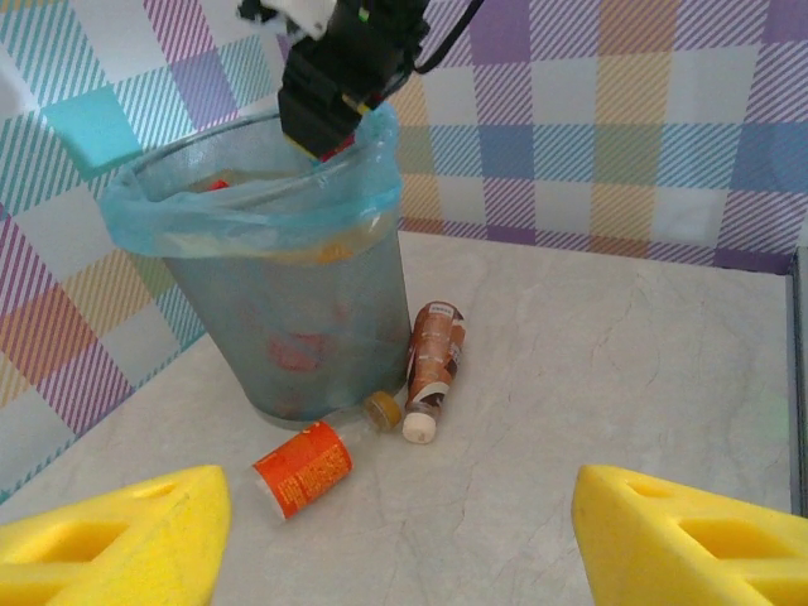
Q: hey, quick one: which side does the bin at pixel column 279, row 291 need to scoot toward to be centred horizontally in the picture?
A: right
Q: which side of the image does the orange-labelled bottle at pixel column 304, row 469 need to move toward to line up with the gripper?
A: right
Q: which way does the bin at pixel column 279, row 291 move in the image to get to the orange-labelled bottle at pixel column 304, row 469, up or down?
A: down
